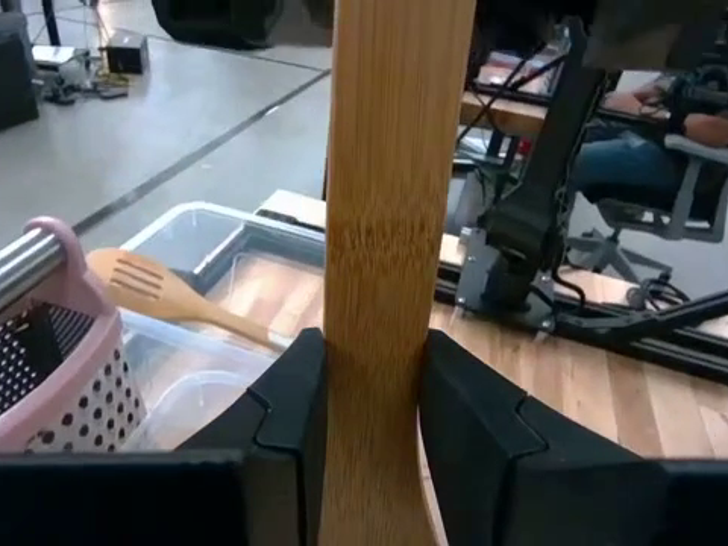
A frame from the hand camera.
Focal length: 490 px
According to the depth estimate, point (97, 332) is 27.5 cm from the camera.
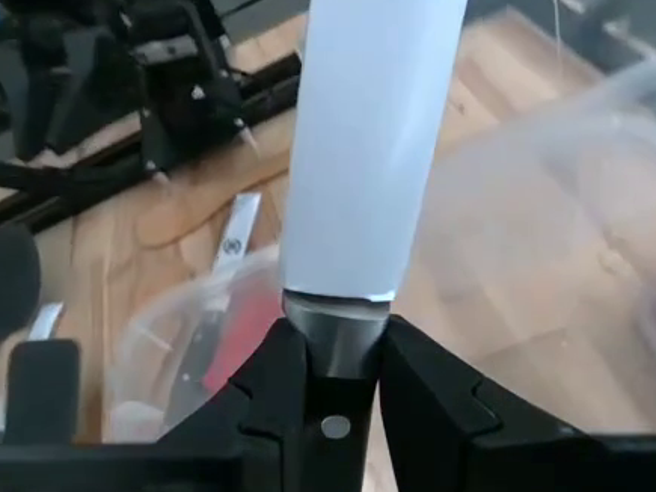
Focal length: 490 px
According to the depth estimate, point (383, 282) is 9.1 cm from the camera.
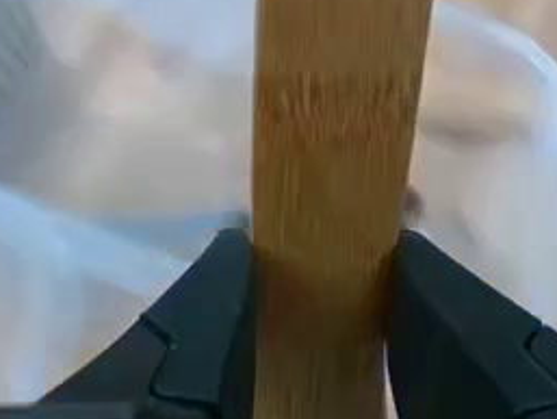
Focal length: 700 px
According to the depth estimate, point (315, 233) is 9.5 cm from the camera.
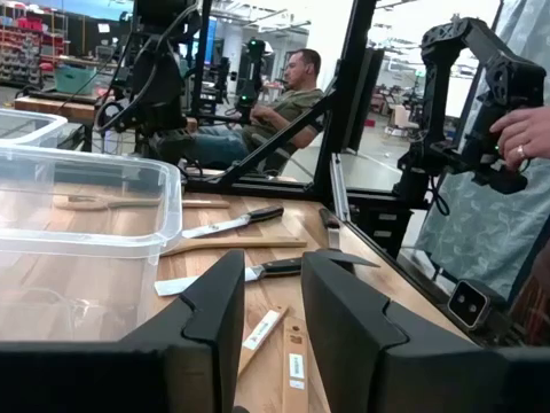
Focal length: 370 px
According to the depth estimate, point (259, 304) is 42.5 cm from the camera.
